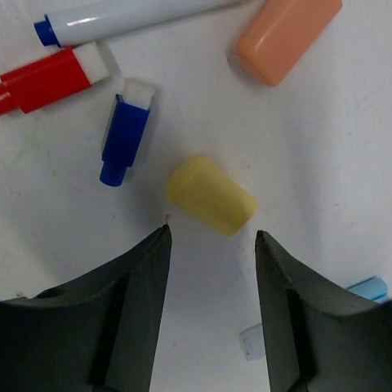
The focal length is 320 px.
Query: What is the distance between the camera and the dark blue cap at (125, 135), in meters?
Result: The dark blue cap at (125, 135) sits about 0.116 meters away.
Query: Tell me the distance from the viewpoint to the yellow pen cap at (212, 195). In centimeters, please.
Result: About 13.6 centimeters from the camera.
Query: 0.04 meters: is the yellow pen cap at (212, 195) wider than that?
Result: no
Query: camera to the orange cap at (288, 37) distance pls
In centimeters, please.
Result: Approximately 11.4 centimeters.
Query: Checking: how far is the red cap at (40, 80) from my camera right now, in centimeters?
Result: I'd say 10.0 centimeters.
